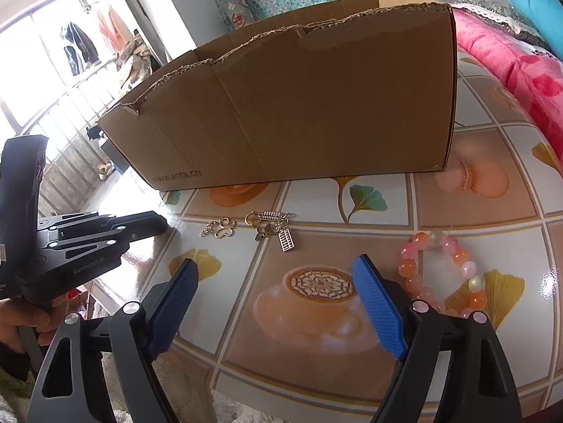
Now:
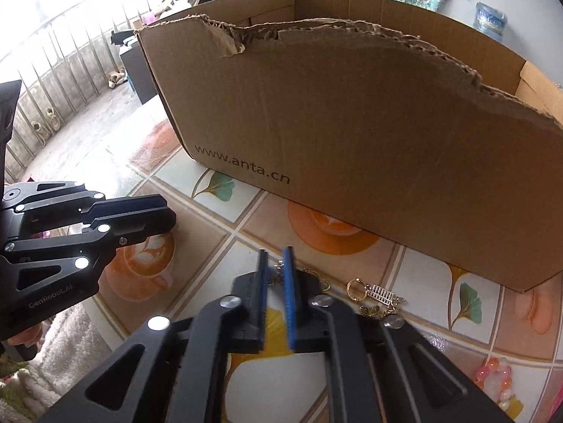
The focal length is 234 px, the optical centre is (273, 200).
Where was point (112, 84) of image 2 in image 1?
[103, 176]
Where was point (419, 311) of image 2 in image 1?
[309, 218]
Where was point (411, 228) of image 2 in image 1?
[275, 163]
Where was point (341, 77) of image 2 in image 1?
[174, 103]
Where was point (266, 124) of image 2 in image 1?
[169, 143]
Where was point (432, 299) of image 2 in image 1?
[321, 205]
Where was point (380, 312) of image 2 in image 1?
[272, 227]
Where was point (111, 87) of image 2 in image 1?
[103, 178]
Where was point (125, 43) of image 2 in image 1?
[101, 136]
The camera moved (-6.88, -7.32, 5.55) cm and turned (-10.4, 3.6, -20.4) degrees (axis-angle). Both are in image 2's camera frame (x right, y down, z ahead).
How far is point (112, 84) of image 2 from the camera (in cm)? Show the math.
Same point in image 1: (103, 176)
Lens distortion: too large to triangulate
Depth by eye ≈ 157.7 cm
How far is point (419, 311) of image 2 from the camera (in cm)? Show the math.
Same point in image 1: (309, 218)
Lens distortion: too large to triangulate
Depth by eye ≈ 10.2 cm
